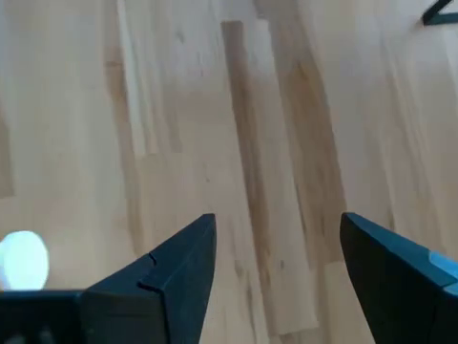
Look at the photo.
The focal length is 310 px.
Moving straight along its axis, the tool tip reaches the level of the bottle near 3,266 after 0.066 metres.
To land the fingertips on the white cap, translate the gripper 0.170 metres to the left, 0.073 metres down and 0.078 metres forward.
Looking through the wrist camera, the vertical separation between the gripper's forward line and the bottle near 3,266 is 0.069 metres down.
